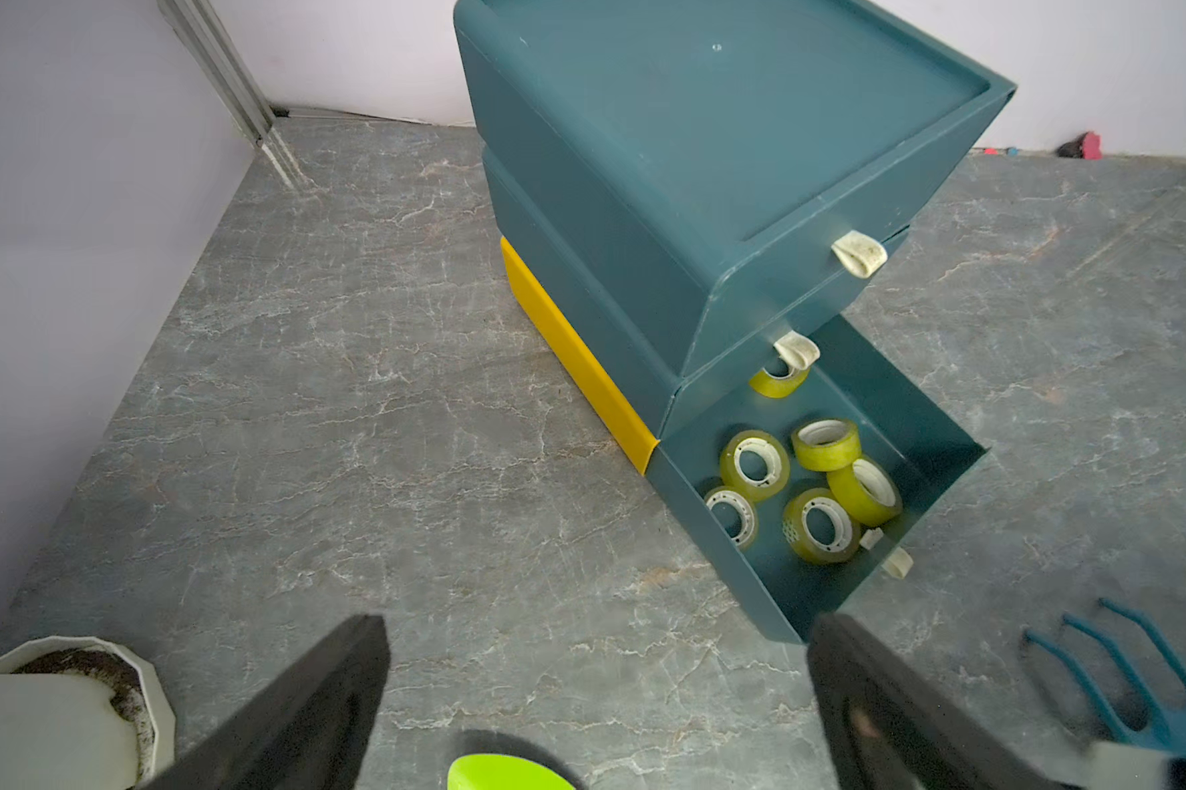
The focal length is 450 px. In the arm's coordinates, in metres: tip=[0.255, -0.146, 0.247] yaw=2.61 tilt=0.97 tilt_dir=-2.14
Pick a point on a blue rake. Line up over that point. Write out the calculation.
Blue rake: pixel (1122, 668)
Spot straight below the gripper: (573, 644)
Offset right in the image ~ 0.347 m
Offset up in the image ~ -0.016 m
Image right, in the arm's axes = (cos(yaw), sin(yaw)) = (cos(2.61), sin(2.61)) = (-0.862, 0.507)
Image up, in the arm's axes = (-sin(yaw), cos(yaw)) = (-0.507, -0.862)
Move = offset right * image right + offset up * image up = 0.347 * (-0.862, 0.507) + (-0.016) * (-0.507, -0.862) = (-0.291, 0.190) m
Target = tip + move = (0.255, -0.146) + (-0.291, 0.190) = (-0.036, 0.044) m
Distance to move = sqrt((-0.291)**2 + 0.190**2) = 0.348 m
Already lined up (within 0.02 m)? 0.348 >= 0.02, so no
